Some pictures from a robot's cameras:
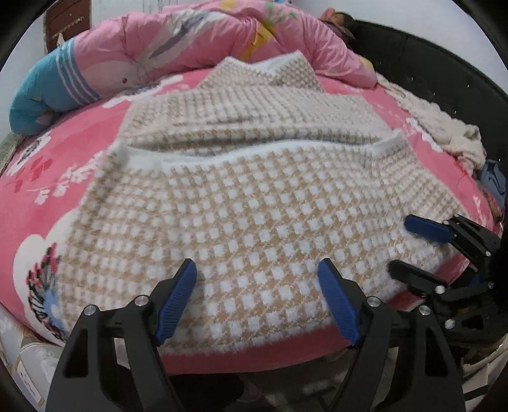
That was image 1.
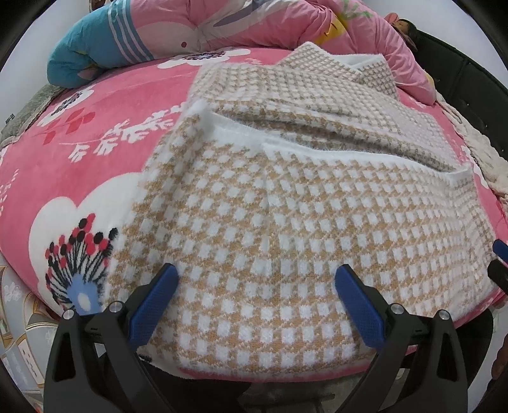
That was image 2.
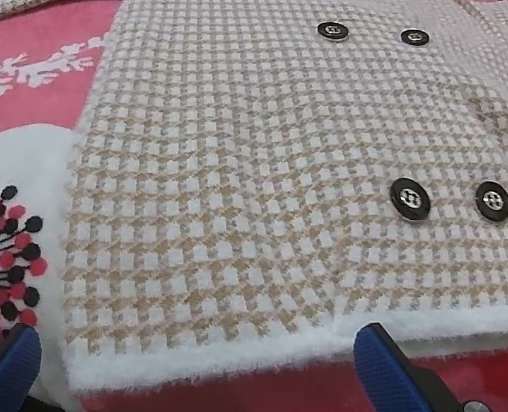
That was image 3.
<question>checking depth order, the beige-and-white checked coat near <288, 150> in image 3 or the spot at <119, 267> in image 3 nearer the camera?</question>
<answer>It's the spot at <119, 267> in image 3.</answer>
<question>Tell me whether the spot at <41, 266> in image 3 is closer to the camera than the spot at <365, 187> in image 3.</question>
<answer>Yes.</answer>
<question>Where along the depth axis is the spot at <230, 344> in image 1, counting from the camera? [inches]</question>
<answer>It's about 3.7 inches away.</answer>
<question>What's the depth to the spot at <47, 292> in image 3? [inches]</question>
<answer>I'd say 6.7 inches.</answer>
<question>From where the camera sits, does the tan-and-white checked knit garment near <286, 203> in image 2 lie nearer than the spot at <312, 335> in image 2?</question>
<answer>No.</answer>
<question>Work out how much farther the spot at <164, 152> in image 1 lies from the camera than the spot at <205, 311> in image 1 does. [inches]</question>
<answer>Looks like 3.0 inches.</answer>
